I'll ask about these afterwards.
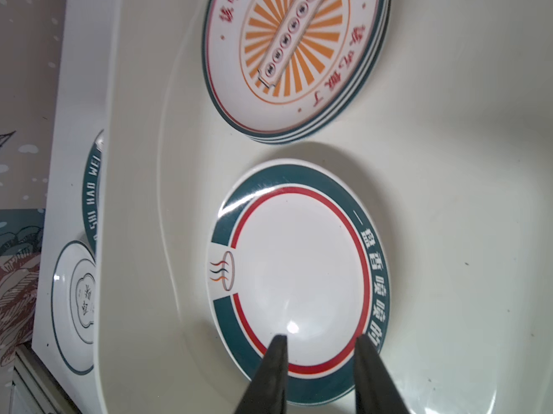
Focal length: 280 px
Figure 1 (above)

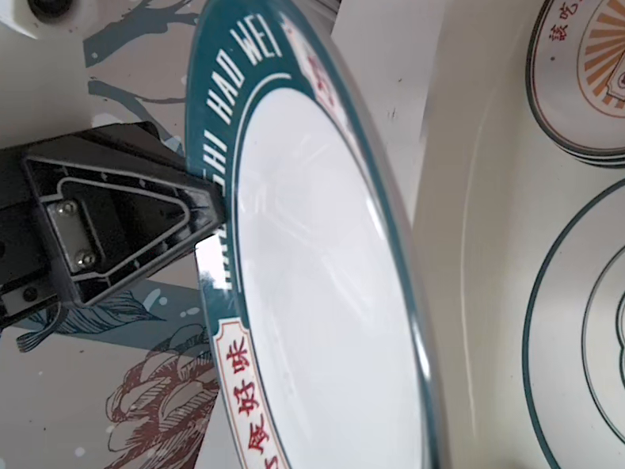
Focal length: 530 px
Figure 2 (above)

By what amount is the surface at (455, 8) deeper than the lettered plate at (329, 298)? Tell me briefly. 208 mm behind.
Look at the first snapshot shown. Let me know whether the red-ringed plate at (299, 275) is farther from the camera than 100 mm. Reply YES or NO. YES
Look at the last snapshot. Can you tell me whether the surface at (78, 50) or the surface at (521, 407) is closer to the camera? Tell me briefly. It's the surface at (78, 50).
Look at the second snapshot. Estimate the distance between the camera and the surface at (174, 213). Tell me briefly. 246 mm from the camera.
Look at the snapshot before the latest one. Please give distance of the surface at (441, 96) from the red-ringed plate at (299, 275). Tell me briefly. I'd say 165 mm.
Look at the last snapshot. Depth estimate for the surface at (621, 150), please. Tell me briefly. That's 287 mm.
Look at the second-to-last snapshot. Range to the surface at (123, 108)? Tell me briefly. It's about 261 mm away.
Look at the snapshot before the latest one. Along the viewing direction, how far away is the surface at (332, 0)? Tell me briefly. Roughly 201 mm from the viewpoint.
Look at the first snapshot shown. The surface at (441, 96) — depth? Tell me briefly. The camera is 168 mm from the surface at (441, 96).
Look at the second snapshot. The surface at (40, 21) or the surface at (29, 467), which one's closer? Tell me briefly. The surface at (40, 21) is nearer.
